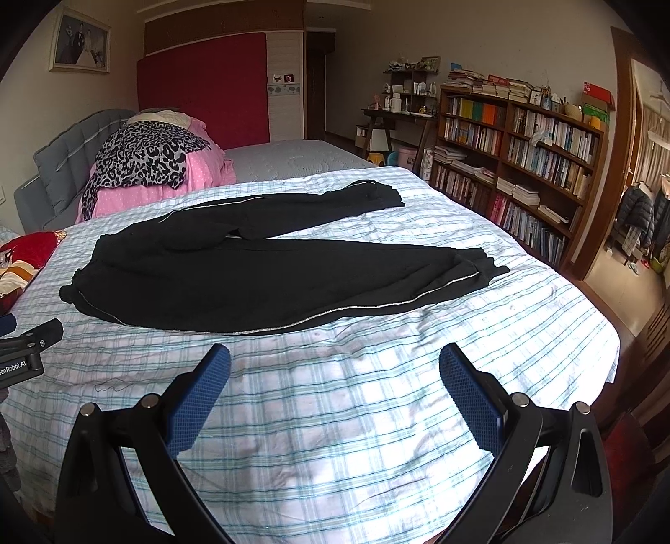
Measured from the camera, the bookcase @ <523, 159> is 143.0 centimetres away.
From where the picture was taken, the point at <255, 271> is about 40.8 centimetres away.
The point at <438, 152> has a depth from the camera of 222.1 centimetres.
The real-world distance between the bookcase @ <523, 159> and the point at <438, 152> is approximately 95.3 centimetres.
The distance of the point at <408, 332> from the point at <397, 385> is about 7.9 centimetres.
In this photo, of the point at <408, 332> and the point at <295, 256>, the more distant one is the point at <295, 256>.
